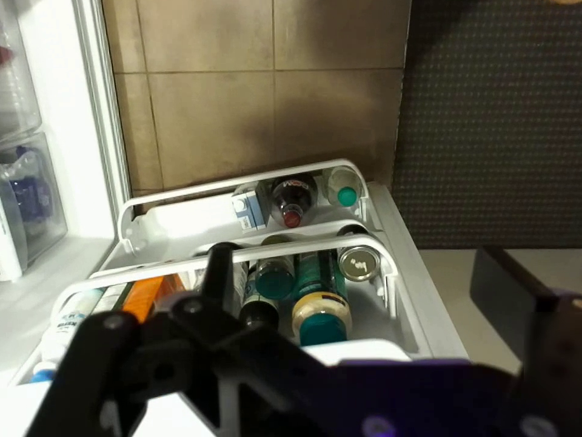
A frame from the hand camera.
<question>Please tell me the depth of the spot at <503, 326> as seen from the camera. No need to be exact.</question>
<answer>14 cm</answer>
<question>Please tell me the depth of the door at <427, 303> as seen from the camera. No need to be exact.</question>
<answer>69 cm</answer>
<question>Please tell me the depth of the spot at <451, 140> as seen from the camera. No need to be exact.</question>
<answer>128 cm</answer>
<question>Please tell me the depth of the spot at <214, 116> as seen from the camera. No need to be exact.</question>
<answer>104 cm</answer>
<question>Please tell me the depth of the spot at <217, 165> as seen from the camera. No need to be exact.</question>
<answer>109 cm</answer>
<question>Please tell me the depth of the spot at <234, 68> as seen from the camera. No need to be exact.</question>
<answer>99 cm</answer>
